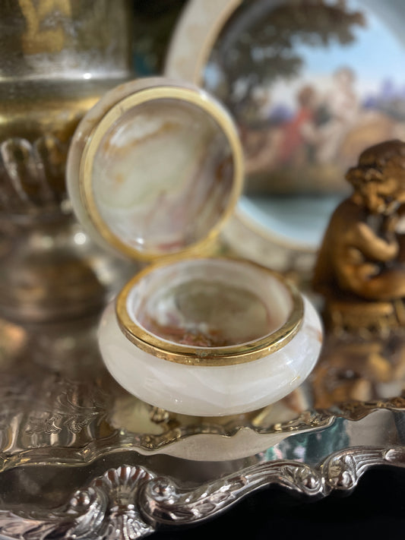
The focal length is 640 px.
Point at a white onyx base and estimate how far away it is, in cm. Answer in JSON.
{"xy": [210, 379], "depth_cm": 28.0}
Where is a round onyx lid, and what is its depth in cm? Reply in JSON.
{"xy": [155, 168], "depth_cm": 37.7}
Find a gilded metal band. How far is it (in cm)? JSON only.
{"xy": [211, 352], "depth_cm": 28.4}
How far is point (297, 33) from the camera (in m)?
0.430
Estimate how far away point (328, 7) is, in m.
0.423
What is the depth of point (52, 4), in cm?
32.9
